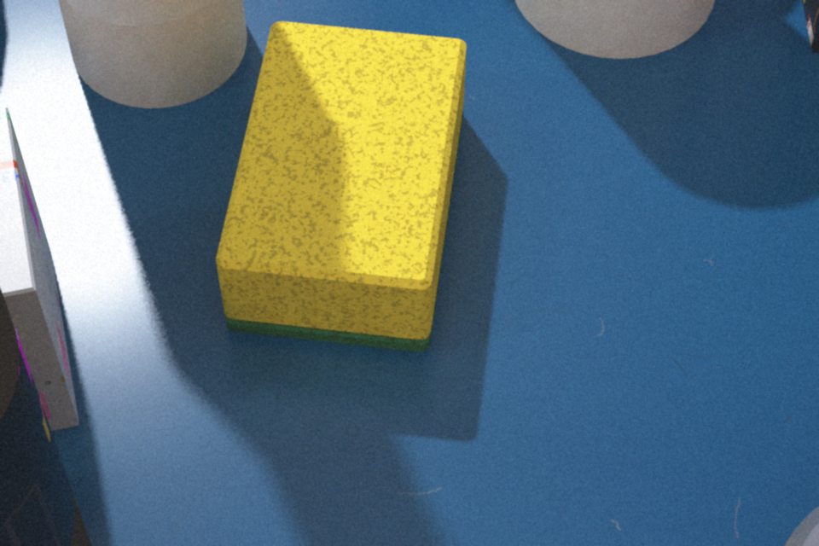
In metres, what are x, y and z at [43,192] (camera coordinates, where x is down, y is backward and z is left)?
(-0.026, -0.543, 0.118)

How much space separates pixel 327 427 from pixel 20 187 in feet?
0.37

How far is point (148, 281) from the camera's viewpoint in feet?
1.72

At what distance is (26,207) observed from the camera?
0.46 m

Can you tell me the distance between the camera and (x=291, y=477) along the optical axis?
1.594 ft

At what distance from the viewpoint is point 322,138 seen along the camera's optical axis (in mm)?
509

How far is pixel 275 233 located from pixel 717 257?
141 millimetres

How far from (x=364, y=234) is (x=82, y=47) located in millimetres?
128

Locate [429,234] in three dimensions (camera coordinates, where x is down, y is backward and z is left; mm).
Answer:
(-11, -489, -6)

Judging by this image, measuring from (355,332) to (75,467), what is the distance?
0.09m

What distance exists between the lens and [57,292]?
519mm

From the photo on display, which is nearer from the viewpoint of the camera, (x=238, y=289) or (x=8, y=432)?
(x=8, y=432)

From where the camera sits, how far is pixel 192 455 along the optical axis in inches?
19.29

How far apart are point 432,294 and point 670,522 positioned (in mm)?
94

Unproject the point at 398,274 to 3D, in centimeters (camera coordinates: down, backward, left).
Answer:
(0.0, -48.1, 0.3)

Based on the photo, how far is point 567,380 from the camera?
0.50m

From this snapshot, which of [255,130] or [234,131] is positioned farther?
[234,131]

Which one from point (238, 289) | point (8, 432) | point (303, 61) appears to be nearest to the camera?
point (8, 432)

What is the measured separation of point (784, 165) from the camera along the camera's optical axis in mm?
550

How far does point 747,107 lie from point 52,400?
0.812 ft

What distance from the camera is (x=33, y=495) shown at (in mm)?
396

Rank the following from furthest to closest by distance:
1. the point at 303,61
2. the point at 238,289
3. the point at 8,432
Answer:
the point at 303,61 → the point at 238,289 → the point at 8,432
